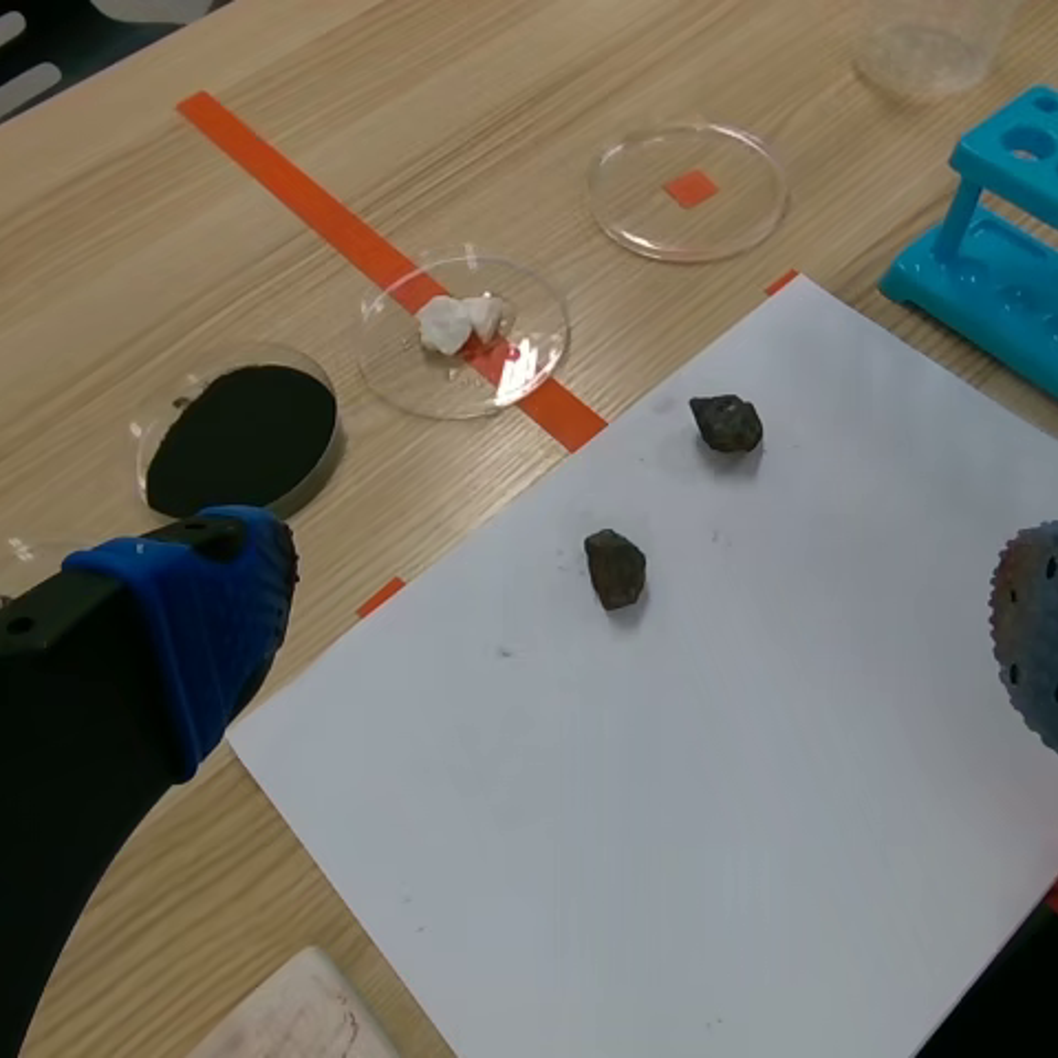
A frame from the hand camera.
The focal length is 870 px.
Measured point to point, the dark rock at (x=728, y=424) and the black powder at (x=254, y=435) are 7 inches apart.
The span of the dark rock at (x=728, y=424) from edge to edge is 1 inch.
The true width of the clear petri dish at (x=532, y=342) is 4 inches.
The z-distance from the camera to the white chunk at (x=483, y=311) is 14 inches.
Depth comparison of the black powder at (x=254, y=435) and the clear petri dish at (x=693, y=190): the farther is the clear petri dish.
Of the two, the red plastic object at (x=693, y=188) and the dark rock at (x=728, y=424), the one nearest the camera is the dark rock.
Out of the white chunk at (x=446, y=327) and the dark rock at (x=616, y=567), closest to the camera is the dark rock.
